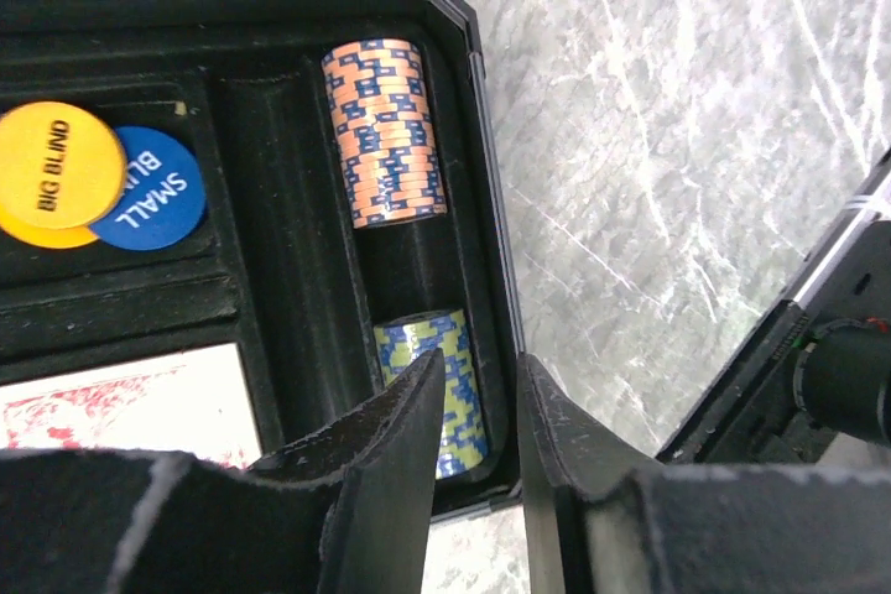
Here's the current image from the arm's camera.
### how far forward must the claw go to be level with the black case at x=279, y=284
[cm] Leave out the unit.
7.1

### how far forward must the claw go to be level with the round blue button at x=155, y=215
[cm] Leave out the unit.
7.9

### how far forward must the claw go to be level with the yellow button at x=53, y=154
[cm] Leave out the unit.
8.6

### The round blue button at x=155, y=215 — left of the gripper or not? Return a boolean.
true

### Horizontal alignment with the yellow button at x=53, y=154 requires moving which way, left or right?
left

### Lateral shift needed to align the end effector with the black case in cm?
9.2 to the left

